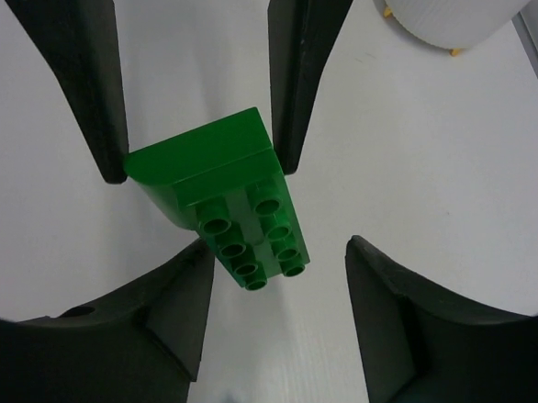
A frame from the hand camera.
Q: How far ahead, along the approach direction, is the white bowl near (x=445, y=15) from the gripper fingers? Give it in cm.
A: 27.3 centimeters
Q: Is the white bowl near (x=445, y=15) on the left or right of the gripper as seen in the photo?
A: right
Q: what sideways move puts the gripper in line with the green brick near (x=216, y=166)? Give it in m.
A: left 0.019 meters
